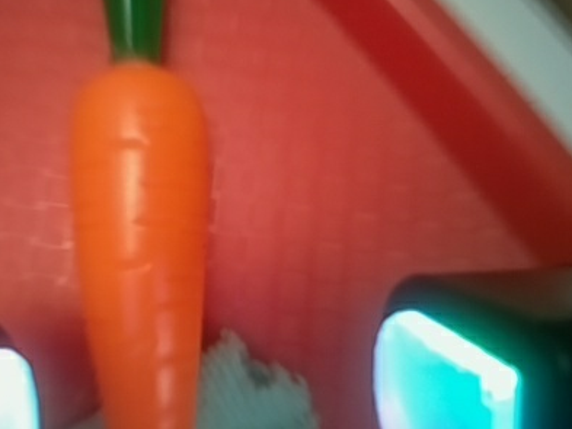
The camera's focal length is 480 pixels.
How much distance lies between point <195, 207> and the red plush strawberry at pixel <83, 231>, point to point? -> I don't see the red plush strawberry anywhere in the frame.
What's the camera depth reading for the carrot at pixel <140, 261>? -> Roughly 3.8 inches.
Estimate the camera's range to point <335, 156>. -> Point <335, 156> sits about 5.0 inches away.
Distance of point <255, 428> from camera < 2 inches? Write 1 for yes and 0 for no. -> 0
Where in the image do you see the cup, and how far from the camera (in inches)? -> I can't tell, because I don't see any cup.
